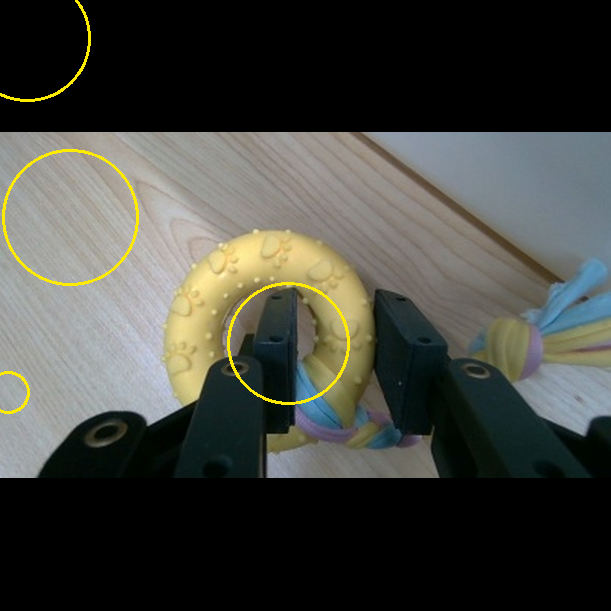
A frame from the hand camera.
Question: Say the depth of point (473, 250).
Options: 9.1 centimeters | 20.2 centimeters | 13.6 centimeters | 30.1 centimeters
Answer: 13.6 centimeters

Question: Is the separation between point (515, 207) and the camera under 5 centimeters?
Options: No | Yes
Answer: No

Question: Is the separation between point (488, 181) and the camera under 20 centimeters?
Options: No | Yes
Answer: Yes

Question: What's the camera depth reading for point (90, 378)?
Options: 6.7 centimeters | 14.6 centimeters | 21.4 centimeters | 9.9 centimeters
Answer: 14.6 centimeters

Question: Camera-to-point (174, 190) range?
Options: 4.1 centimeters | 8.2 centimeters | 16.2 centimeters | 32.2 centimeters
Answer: 16.2 centimeters

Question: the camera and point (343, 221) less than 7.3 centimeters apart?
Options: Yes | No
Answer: No

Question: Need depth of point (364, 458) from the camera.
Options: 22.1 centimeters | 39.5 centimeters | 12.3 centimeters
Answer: 12.3 centimeters

